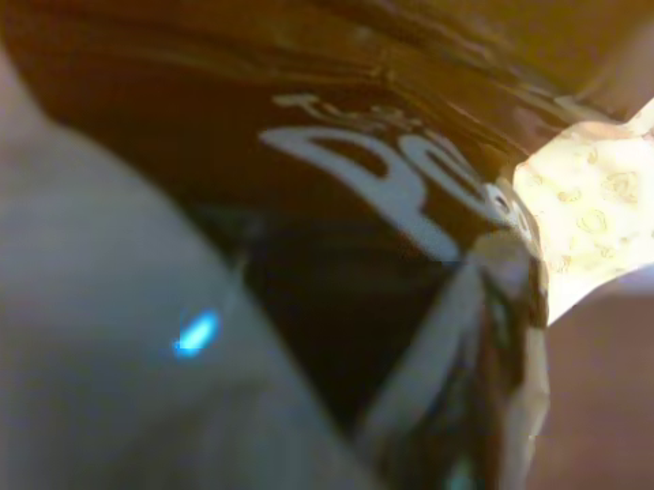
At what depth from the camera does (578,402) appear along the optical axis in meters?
0.46

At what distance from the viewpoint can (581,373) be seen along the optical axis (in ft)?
1.57

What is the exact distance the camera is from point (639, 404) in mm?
429

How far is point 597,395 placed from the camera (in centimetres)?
45.4

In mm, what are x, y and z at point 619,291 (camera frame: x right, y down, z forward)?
(367, 59, 529)

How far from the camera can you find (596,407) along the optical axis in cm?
44.6

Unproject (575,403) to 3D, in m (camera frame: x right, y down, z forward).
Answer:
(0.269, 0.172, 0.458)

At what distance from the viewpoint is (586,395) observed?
45.9 centimetres

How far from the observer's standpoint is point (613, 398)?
1.457 feet

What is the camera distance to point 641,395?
1.426 ft
